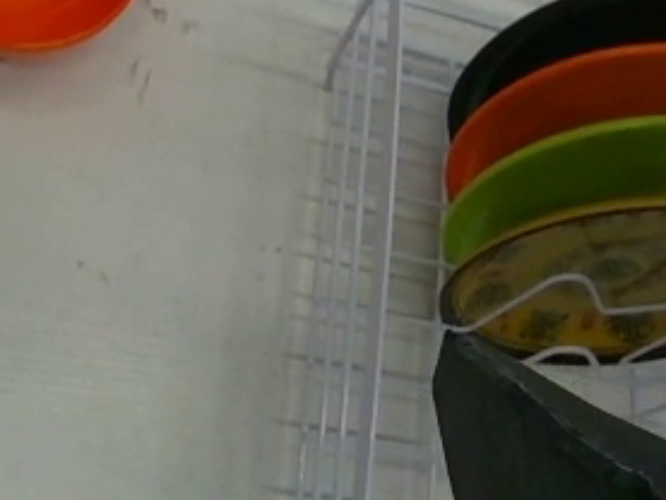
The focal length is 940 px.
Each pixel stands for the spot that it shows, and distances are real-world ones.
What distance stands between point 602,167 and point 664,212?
29 millimetres

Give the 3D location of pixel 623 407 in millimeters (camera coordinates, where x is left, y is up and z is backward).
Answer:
(-147, -81, -505)

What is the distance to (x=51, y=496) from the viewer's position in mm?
377

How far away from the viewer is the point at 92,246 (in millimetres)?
409

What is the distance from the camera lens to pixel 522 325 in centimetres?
44.8

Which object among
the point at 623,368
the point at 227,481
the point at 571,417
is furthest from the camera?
the point at 623,368

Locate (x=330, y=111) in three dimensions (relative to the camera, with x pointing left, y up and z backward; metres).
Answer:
(0.002, 0.070, -0.477)

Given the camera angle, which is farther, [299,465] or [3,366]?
[299,465]

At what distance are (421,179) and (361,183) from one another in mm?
39

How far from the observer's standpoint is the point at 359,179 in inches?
18.36

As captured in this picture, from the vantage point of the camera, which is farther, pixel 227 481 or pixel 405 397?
pixel 405 397

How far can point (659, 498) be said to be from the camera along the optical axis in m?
0.090

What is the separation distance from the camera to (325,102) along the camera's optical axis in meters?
0.477

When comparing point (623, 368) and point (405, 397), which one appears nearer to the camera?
point (405, 397)

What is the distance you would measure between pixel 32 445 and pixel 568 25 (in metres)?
0.282

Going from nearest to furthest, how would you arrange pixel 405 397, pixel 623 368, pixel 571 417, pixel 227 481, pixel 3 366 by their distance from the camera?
pixel 571 417 → pixel 3 366 → pixel 227 481 → pixel 405 397 → pixel 623 368

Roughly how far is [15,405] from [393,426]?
0.576ft

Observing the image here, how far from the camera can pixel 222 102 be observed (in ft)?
1.484

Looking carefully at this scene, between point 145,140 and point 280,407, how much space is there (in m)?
0.138

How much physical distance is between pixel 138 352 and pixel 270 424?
69 mm

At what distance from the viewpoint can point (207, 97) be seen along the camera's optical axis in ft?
1.476

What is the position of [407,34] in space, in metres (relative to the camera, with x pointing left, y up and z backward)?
(-0.038, 0.115, -0.507)

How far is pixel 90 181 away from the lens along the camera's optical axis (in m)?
0.416
